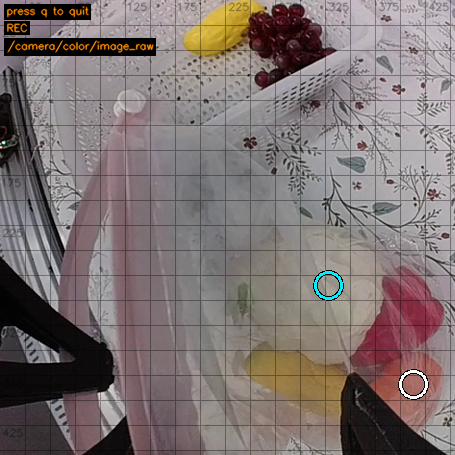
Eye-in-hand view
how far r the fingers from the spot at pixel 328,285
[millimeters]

My estimate: 162 mm.

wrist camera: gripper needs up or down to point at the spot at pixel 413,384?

Down, in the camera frame.

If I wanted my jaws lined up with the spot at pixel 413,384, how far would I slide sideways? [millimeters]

Approximately 151 mm to the right.

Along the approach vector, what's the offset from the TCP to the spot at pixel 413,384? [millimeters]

That'd be 104 mm.

